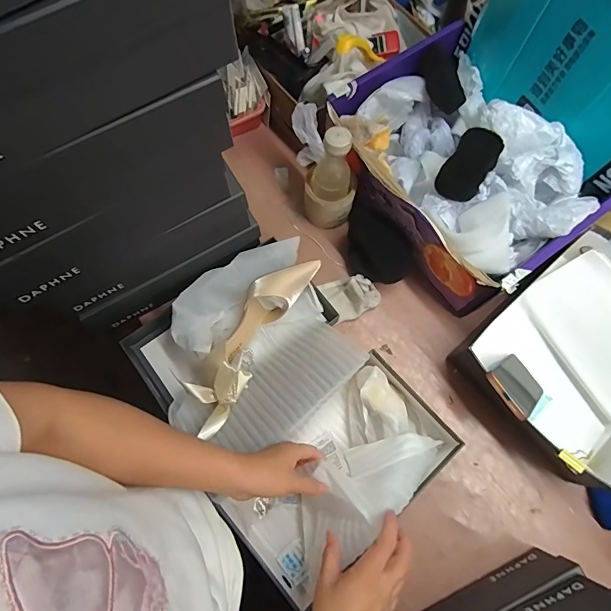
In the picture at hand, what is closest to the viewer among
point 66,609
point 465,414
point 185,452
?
point 66,609

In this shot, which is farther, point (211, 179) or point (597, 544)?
point (597, 544)

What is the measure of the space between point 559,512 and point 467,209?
0.472 m

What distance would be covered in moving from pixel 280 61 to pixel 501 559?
88.7 centimetres

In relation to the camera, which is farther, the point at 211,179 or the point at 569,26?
the point at 569,26

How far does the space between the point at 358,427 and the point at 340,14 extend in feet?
2.527

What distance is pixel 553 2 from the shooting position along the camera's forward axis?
1.832 ft

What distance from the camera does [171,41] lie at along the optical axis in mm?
309

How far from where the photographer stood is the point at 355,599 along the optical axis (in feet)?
1.324

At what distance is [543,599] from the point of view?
1.530ft

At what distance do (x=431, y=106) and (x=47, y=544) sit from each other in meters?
0.762

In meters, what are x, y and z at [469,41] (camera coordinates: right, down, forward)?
(0.286, -0.461, 0.705)

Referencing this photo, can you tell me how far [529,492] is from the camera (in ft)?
1.990

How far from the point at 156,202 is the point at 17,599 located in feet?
1.208

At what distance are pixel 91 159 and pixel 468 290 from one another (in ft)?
1.693

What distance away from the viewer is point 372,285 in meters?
0.674

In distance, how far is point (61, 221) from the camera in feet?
1.322

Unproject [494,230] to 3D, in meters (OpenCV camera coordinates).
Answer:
(0.263, -0.105, 0.564)

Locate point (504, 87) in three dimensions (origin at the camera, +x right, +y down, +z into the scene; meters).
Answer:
(0.337, -0.369, 0.684)

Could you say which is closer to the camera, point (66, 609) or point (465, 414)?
point (66, 609)

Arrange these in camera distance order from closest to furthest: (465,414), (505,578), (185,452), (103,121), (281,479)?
(103,121), (185,452), (281,479), (505,578), (465,414)

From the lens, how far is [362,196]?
693 mm

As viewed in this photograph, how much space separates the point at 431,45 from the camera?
27.47 inches
